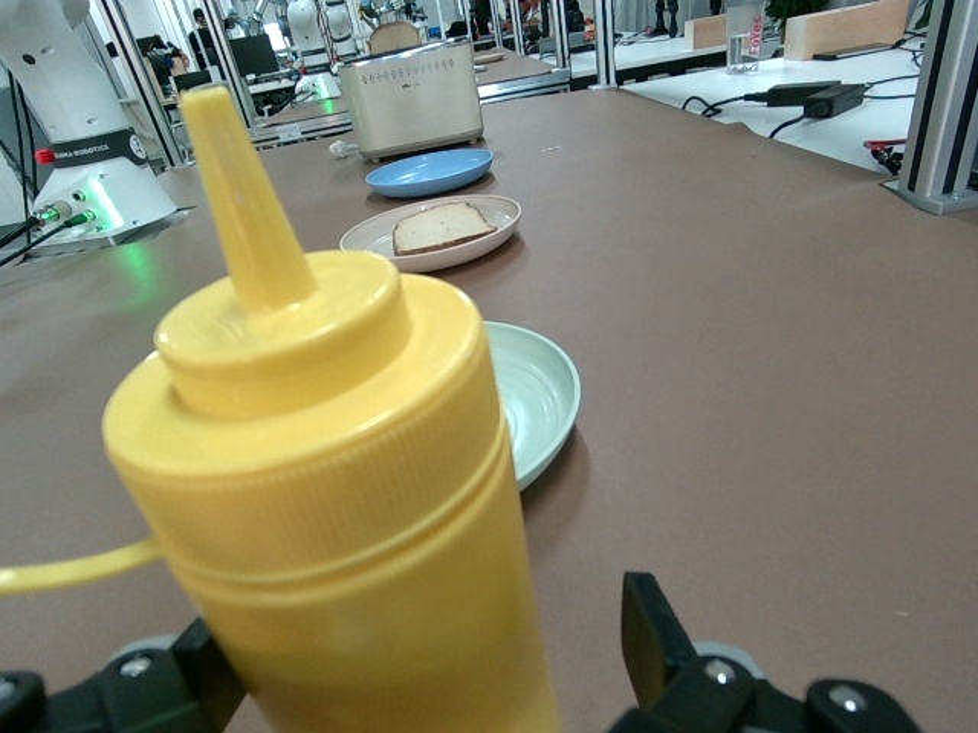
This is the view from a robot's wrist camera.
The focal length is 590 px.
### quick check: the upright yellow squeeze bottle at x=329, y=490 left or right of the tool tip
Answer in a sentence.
Compared with the jaws, the upright yellow squeeze bottle at x=329, y=490 is off to the left.

